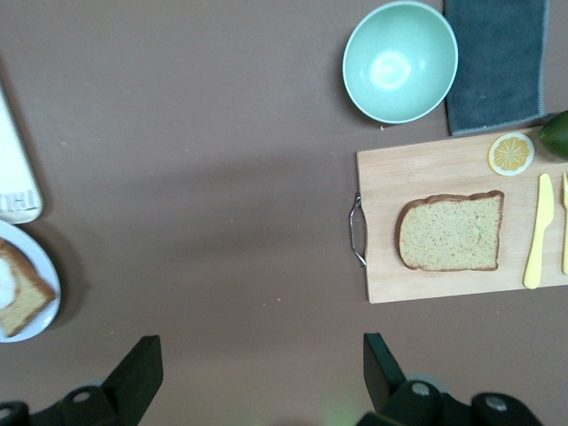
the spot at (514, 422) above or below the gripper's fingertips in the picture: Below.
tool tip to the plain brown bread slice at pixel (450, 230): 41.1 centimetres.
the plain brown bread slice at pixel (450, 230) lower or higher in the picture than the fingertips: Higher.
